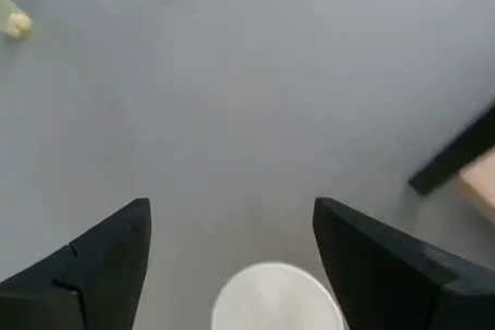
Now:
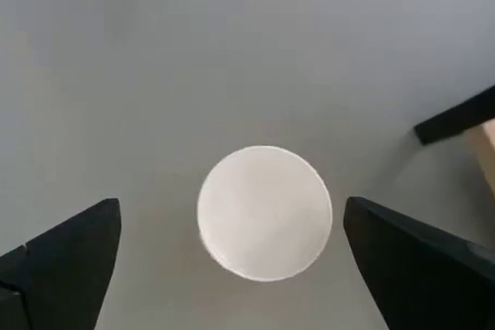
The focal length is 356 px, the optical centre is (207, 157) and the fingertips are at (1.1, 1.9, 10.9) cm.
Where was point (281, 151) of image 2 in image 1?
[282, 268]
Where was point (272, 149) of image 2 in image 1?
[272, 268]
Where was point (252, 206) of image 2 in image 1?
[265, 329]
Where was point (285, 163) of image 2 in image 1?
[287, 282]
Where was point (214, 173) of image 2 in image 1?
[220, 305]
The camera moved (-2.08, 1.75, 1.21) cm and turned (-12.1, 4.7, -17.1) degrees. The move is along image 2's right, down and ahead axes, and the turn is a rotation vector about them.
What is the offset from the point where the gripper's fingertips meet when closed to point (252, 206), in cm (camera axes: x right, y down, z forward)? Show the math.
Same point in image 1: (265, 329)
Lens distortion: small
With the camera's turn undone = (265, 329) rotated by (12.1, -4.7, 17.1) degrees = (194, 248)
Parallax in x = 194 - 252 = -58 px
Pixels from centre = 194 - 207 = -13 px
Depth = (focal length * move right - pixels from centre * move ahead) / parallax = (356 * (-2.08) - (-13) * 1.21) / (-58) = (-740.48 - (-15.73)) / (-58) = -724.75 / (-58) = 12.5 cm
Right of the camera = (x - centre x) * depth / focal length = (252 - 207) * 12.5 / 356 = 1.6 cm
Down from the camera = (y - centre y) * depth / focal length = (206 - 157) * 12.5 / 356 = 1.7 cm
From the fingertips = (right, down, depth) - fingertips = (1.6, 1.7, 12.5) - (1.1, 1.9, 10.9) = (0.5, -0.2, 1.6) cm
If I closed now, would that point be between the fingertips? no
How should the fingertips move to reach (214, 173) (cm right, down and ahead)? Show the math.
Same point in image 1: (220, 305)
Lens distortion: small
With the camera's turn undone = (220, 305) rotated by (12.1, -4.7, 17.1) degrees = (160, 218)
Parallax in x = 160 - 214 = -54 px
Pixels from centre = 160 - 207 = -47 px
Depth = (focal length * move right - pixels from centre * move ahead) / parallax = (356 * (-2.08) - (-47) * 1.21) / (-54) = (-740.48 - (-56.87)) / (-54) = -683.61 / (-54) = 12.7 cm
Right of the camera = (x - centre x) * depth / focal length = (214 - 207) * 12.7 / 356 = 0.2 cm
Down from the camera = (y - centre y) * depth / focal length = (173 - 157) * 12.7 / 356 = 0.6 cm
From the fingertips = (right, down, depth) - fingertips = (0.2, 0.6, 12.7) - (1.1, 1.9, 10.9) = (-0.9, -1.3, 1.8) cm
If I closed now, would that point be between the fingertips? no
